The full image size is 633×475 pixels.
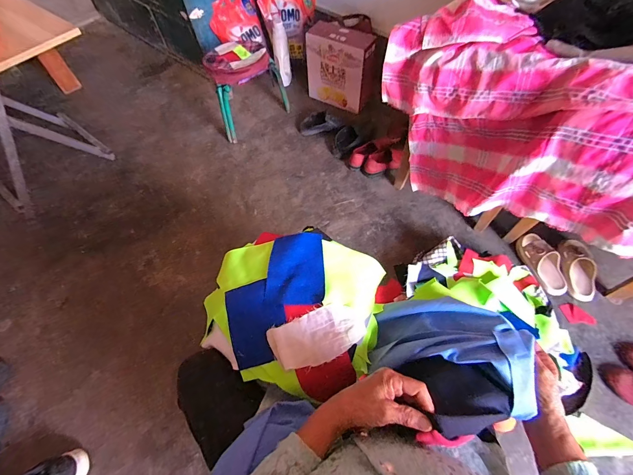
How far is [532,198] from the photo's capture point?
2.674 feet

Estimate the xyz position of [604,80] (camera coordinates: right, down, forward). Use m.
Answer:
(0.587, -0.320, 0.621)

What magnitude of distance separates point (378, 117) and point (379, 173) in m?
0.332

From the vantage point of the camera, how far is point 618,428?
81.7cm

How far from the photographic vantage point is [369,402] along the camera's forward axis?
0.371 m

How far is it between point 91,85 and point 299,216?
1.474 metres

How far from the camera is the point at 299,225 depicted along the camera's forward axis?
1.193m

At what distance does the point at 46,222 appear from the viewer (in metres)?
1.196

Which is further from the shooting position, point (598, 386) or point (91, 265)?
point (91, 265)

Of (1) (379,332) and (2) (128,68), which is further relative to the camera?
(2) (128,68)

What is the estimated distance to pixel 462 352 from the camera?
473 millimetres

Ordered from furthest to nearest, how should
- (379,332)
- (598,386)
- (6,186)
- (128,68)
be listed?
(128,68) > (6,186) > (598,386) > (379,332)

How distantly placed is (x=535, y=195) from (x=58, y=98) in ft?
6.938

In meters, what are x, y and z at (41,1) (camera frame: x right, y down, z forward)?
(-1.565, -1.343, 1.741)

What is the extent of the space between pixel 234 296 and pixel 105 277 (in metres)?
0.761

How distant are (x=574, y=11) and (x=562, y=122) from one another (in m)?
0.318

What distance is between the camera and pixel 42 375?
94.8cm

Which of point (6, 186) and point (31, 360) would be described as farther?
point (6, 186)

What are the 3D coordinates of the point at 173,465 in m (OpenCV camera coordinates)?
(-0.382, 0.612, 0.819)

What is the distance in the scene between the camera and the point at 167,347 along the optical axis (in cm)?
95.4

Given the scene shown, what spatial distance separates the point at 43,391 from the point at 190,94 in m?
1.406

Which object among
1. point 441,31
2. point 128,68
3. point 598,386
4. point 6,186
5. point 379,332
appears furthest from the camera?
point 128,68

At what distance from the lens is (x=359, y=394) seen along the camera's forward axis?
0.380 meters
